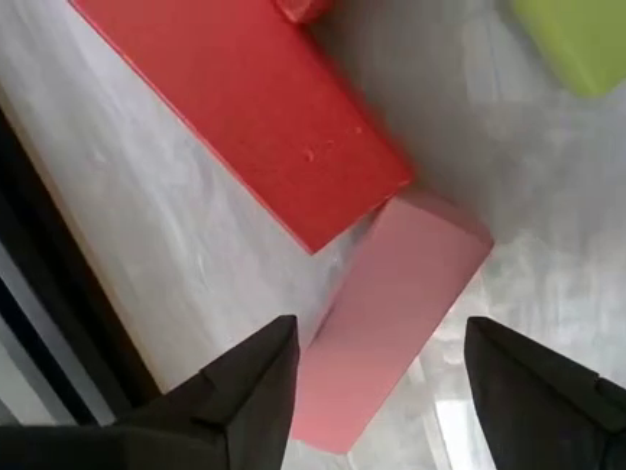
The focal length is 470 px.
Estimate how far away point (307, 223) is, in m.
0.100
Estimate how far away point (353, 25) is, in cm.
9.6
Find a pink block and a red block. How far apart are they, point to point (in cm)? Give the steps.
Pink block: pixel (389, 313), depth ≈ 10.8 cm
Red block: pixel (250, 100), depth ≈ 8.9 cm
Offset in the image plane ≈ 5.1 cm
Depth offset = 10.8 − 8.9 = 1.9 cm
Total distance = √(offset in the image plane² + depth offset²) = √(5.1² + 1.9²) = 5.4 cm
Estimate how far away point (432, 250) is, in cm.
10.0
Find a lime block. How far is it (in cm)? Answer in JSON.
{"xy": [603, 35], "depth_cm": 7.9}
